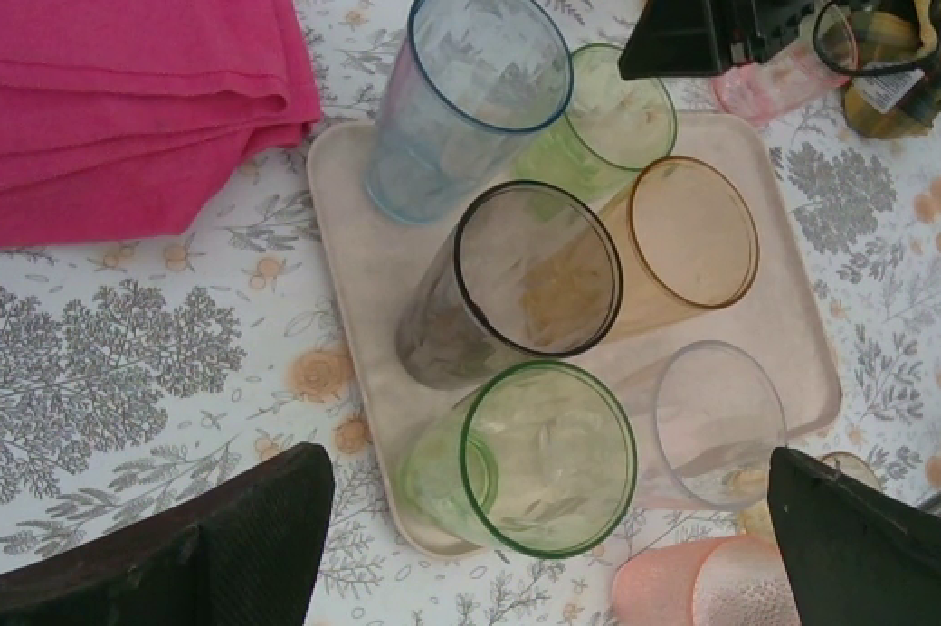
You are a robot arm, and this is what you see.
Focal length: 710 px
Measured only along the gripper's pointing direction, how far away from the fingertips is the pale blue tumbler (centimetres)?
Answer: 26.3 cm
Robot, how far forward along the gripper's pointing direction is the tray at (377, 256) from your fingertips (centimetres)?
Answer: 24.6 cm
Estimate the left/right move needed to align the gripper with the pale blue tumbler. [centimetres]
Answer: left by 3.5 cm
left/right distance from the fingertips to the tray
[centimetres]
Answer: left by 10.4 cm
